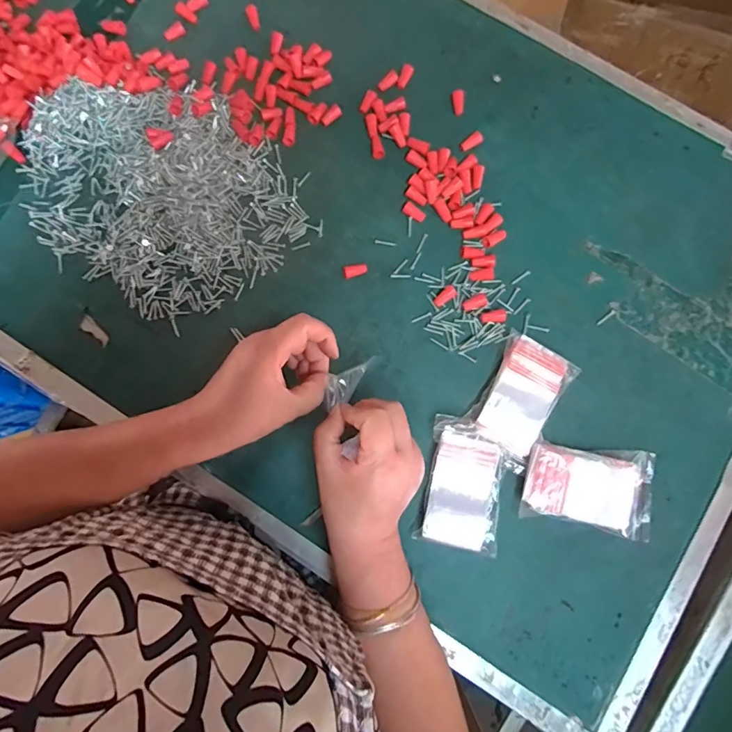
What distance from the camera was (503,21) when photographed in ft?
1.670

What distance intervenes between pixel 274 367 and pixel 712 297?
0.430 meters

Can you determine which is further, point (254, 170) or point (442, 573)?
point (254, 170)

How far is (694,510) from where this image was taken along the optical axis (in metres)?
0.419

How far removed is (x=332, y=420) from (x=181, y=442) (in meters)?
0.109

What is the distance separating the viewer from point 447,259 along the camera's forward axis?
1.493ft

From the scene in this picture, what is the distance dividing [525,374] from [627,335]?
0.118m

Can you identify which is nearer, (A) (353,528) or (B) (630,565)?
(A) (353,528)

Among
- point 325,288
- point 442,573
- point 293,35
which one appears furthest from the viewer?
point 293,35

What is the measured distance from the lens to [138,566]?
0.812ft

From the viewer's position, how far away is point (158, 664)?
213mm

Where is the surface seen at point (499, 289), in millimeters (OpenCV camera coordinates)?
(131, -74, 450)

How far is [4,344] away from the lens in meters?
0.438

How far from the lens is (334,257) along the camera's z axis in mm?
458

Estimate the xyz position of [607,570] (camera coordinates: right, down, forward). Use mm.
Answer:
(212, 179, 405)

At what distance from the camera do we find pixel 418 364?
1.429 ft

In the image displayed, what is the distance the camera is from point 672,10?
30.90 inches

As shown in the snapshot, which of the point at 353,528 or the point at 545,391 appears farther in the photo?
the point at 545,391

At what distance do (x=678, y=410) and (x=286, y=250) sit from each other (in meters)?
0.403

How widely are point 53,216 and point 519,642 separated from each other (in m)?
0.593

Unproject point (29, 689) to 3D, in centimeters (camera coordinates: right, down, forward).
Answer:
(-13.5, 13.0, 18.5)

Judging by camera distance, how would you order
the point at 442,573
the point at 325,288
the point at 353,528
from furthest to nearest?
the point at 325,288 → the point at 442,573 → the point at 353,528

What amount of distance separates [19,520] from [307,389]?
0.693ft
